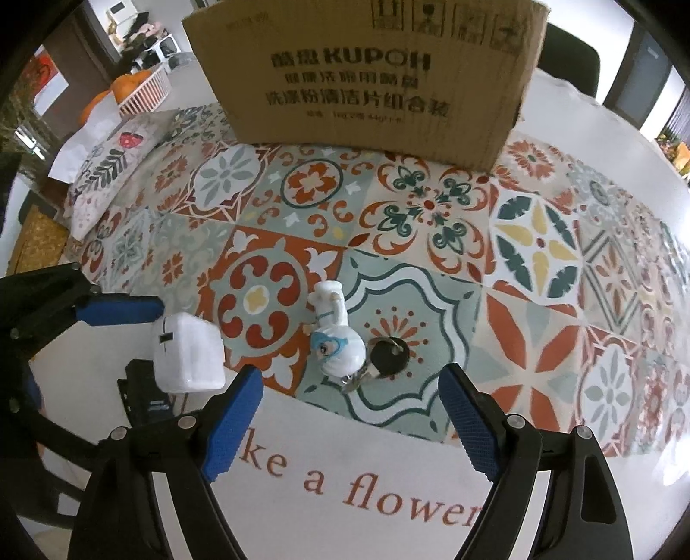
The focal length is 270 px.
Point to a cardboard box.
(370, 73)

